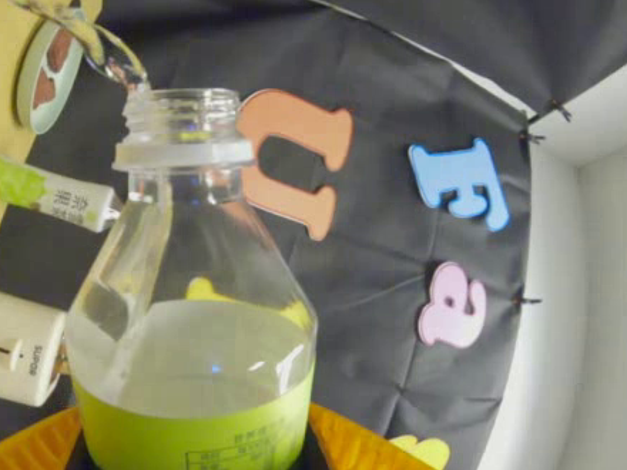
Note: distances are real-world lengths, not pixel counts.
Measured point to point, the point at (345,368) and the point at (453,170) are 66.1 cm apart.
Judging by eye, the bottle located at (191,371) is 8.9 cm from the camera.
The straight-line distance between the point at (405,289) and the bottle located at (191,371) is 105.3 cm.
Checking the point at (73,195) against the point at (517,147), the farther from the camera turns out to be the point at (517,147).
The scene depth at the point at (453,170) is 122.1 cm.
The distance between the lens and the point at (257,282) is 10.3 cm.
Of the point at (545,271) and the point at (405,289), the one with the larger depth is the point at (545,271).
The camera is separated from the point at (345,368) by 100.0 cm.
